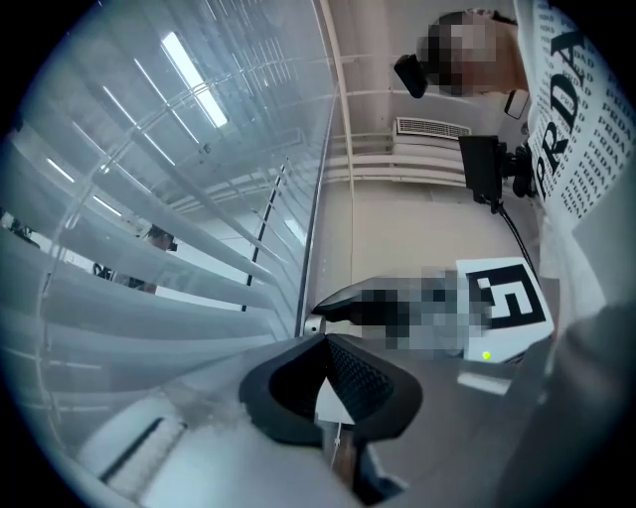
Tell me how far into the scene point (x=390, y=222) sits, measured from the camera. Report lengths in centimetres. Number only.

158.2

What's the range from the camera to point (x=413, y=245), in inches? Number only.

56.4

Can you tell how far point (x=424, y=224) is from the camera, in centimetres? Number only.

150.8

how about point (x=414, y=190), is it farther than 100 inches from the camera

No.

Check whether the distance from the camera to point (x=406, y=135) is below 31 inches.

No.

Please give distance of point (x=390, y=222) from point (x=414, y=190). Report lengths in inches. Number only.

28.7

